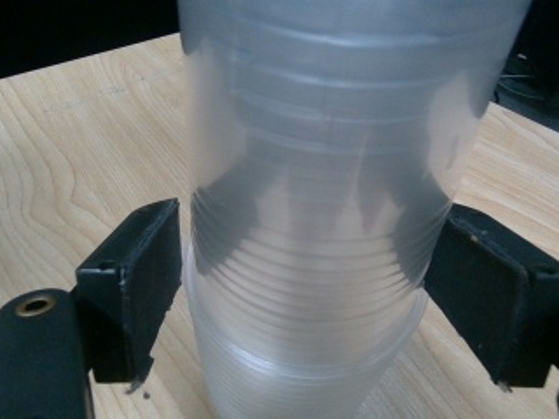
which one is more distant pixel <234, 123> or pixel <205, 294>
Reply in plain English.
Pixel <205, 294> is further away.
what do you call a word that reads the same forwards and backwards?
it's called a palindrome.
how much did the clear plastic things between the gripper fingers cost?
can't tell from the photo
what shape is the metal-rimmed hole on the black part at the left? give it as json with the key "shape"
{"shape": "round"}
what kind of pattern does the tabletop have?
wood grain
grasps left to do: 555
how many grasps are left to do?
there are 555 grasps left to do.
